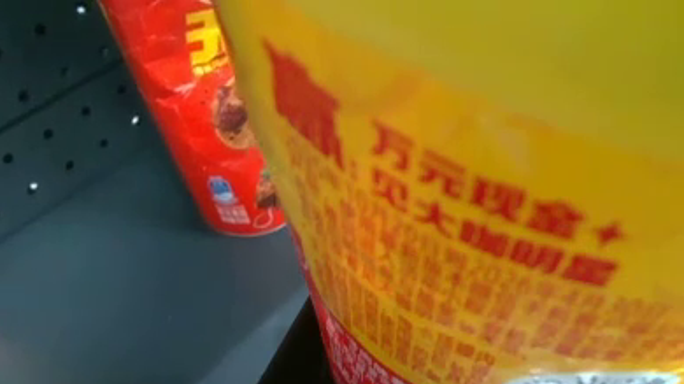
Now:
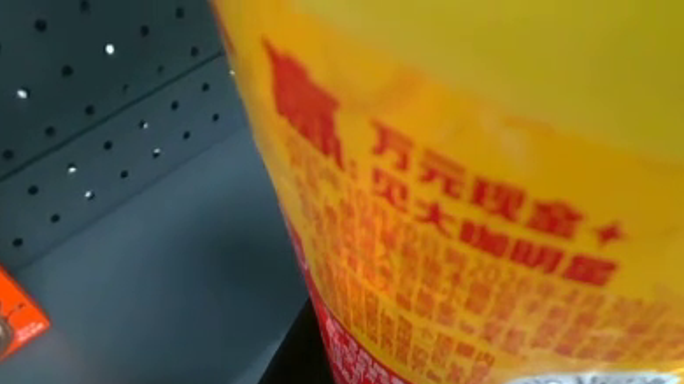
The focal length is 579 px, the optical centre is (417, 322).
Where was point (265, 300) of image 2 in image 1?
[226, 298]
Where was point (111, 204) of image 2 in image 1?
[56, 198]
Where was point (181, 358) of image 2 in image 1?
[137, 364]
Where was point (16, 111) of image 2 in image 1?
out of view
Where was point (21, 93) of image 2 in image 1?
out of view
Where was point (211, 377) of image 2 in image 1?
out of view
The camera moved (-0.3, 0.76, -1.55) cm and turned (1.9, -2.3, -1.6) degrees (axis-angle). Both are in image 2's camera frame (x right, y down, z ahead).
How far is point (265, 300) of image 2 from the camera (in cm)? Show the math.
Same point in image 1: (226, 298)
Lens distortion: small
With the camera's turn undone = (226, 298) rotated by (-1.9, 2.3, 1.6) degrees = (252, 312)
Parallax in x = 252 - 265 = -13 px
Pixels from centre = 252 - 417 = -165 px
Depth = (focal length * move right - pixels from centre * move ahead) / parallax = (579 * (-0.3) - (-165) * (-1.55)) / (-13) = (-173.7 - 255.75) / (-13) = -429.45 / (-13) = 33.0 cm
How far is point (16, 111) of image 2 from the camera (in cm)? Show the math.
Same point in image 1: out of view, so can't triangulate
Depth ≈ 28.6 cm
